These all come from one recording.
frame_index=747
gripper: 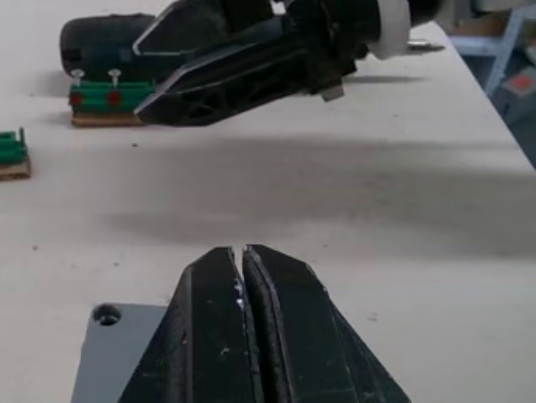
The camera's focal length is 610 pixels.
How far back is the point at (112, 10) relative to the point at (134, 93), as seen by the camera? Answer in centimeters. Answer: About 11.7 centimetres.
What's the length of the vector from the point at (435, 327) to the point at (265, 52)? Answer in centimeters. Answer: About 13.0 centimetres.
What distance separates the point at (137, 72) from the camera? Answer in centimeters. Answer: About 33.7 centimetres.
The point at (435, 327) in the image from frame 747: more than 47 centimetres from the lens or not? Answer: Nope.
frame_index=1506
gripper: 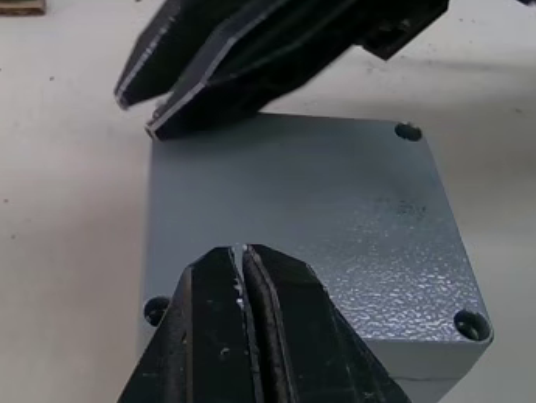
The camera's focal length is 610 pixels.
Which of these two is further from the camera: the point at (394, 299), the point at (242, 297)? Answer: The point at (394, 299).
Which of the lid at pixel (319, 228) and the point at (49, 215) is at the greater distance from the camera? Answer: The point at (49, 215).
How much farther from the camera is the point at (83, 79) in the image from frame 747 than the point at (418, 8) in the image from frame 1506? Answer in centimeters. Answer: 17.3 centimetres.
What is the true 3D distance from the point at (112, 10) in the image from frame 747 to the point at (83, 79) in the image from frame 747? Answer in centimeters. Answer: About 11.7 centimetres.
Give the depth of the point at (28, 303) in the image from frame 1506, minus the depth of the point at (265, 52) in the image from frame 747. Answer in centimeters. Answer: -9.1 centimetres.
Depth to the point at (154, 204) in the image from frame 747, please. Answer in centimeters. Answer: About 27.3 centimetres.
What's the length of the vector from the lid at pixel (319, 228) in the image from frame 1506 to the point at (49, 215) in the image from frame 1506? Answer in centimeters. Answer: About 10.1 centimetres.
